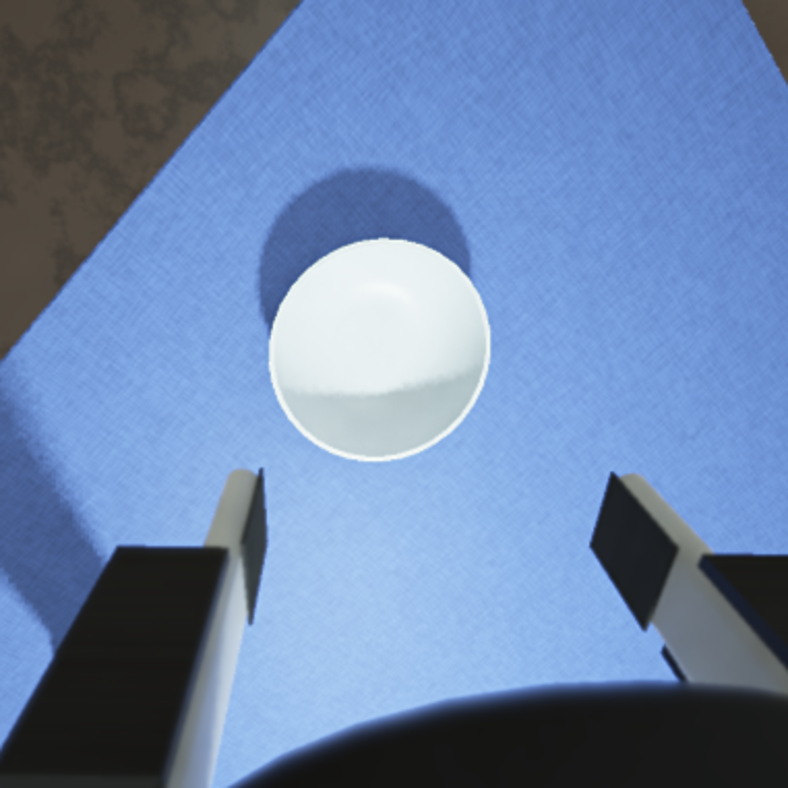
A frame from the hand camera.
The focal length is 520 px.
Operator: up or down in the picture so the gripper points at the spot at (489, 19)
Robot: up
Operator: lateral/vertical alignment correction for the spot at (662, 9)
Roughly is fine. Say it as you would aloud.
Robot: one hundred eighty millimetres to the right, then one hundred forty-four millimetres up
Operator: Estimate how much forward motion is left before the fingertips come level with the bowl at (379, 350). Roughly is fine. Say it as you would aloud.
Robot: two hundred sixty-one millimetres
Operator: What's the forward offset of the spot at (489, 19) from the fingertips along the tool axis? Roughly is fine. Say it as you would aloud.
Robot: three hundred two millimetres
